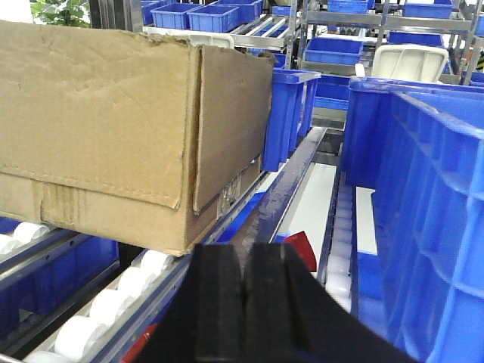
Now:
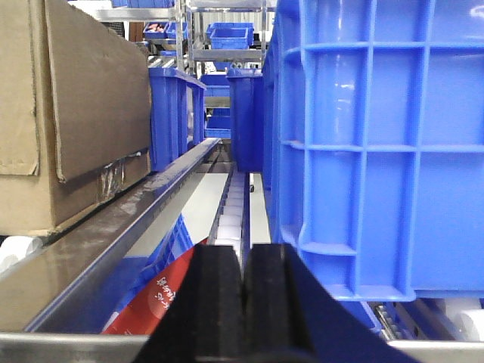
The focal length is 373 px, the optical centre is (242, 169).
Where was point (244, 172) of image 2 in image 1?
[352, 184]
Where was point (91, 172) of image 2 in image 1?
[216, 195]
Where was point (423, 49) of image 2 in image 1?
out of view
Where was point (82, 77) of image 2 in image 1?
[221, 113]
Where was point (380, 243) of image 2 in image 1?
out of view
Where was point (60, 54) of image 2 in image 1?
[208, 101]
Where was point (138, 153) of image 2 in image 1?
[252, 161]
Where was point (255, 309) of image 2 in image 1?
on the gripper
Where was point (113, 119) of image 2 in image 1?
[238, 140]
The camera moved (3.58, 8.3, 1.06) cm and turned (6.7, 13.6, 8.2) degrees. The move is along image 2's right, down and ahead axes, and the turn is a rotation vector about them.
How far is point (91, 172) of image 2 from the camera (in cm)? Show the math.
Match in image 1: (216, 195)
Lens distortion: small
With the camera's turn undone = (216, 195) rotated by (-6.7, -13.6, -8.2) degrees = (130, 252)
Shift in y = 252 − 172 = 80 px
Pixels from centre = 252 − 169 = 83 px
Depth = (focal length × move down − pixels from centre × move ahead) / shift = (373 × 8.3 − 83 × 1.06) / 80 = (3095.9 − 87.98) / 80 = 3007.92 / 80 = 37.6 cm
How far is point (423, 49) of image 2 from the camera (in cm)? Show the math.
Match in image 1: out of view, so can't triangulate
Depth by eye ≈ 18.4 cm
